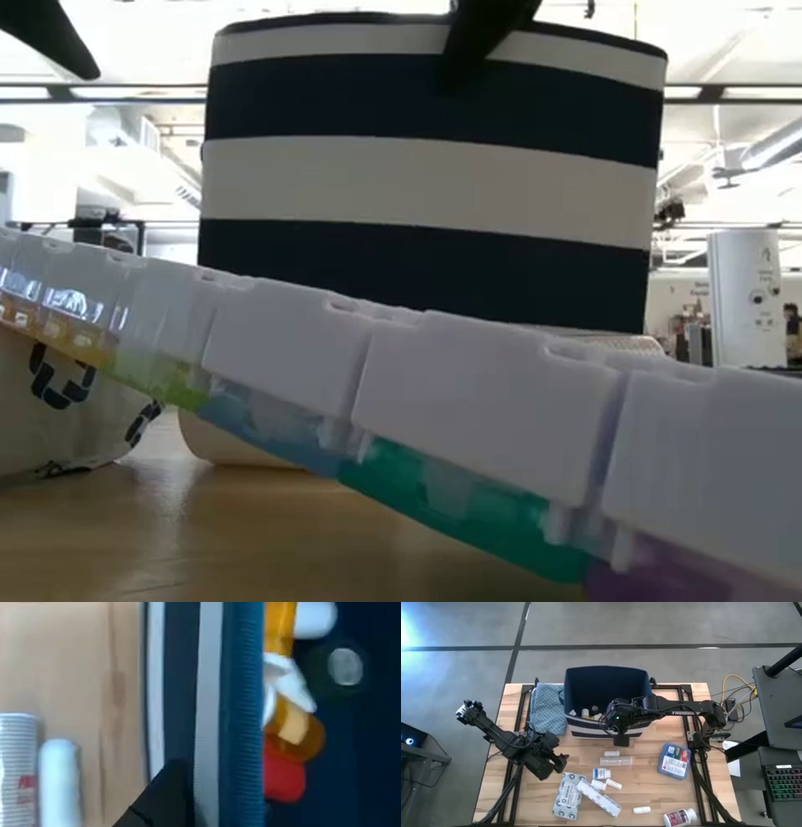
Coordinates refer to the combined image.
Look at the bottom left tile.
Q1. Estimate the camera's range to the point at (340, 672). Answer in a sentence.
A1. The distance from the camera to the point at (340, 672) is 0.322 m.

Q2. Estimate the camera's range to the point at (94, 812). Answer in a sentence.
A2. The distance from the camera to the point at (94, 812) is 0.328 m.

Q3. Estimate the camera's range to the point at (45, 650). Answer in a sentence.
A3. The distance from the camera to the point at (45, 650) is 0.338 m.

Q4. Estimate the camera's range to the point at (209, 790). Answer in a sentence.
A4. The distance from the camera to the point at (209, 790) is 0.077 m.

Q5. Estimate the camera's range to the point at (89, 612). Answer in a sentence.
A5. The distance from the camera to the point at (89, 612) is 0.353 m.

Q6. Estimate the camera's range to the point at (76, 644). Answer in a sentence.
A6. The distance from the camera to the point at (76, 644) is 0.346 m.

